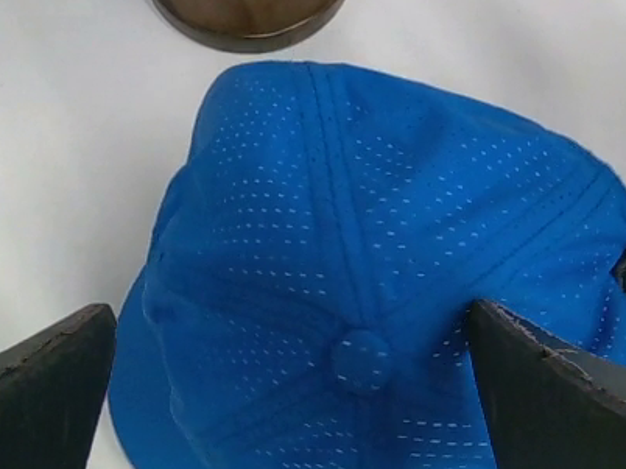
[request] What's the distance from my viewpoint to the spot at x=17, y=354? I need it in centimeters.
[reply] 10.7
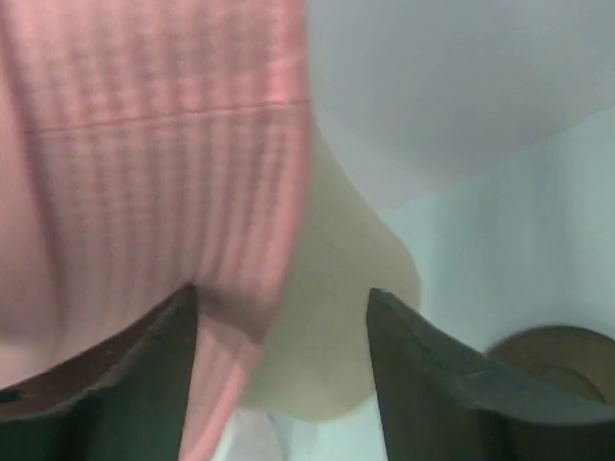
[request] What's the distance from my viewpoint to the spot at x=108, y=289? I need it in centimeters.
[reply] 13.9
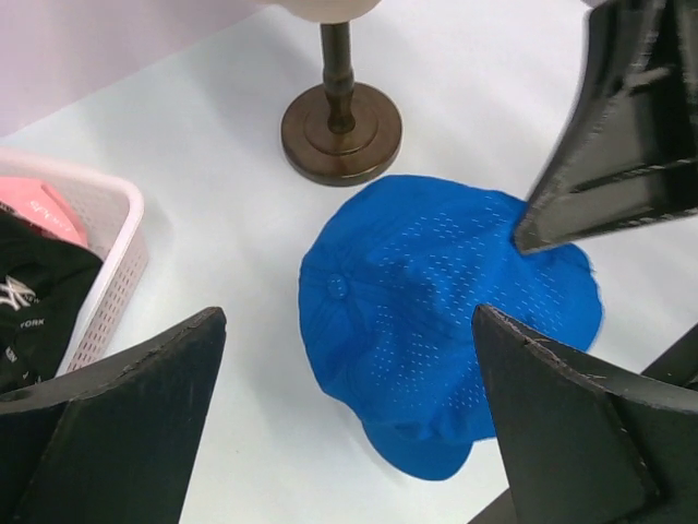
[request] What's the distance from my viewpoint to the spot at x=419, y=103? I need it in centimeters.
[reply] 57.2
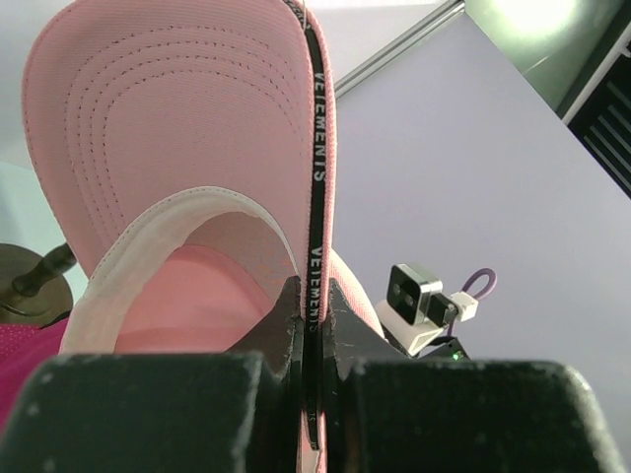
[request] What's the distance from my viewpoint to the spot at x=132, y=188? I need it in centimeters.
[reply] 18.0
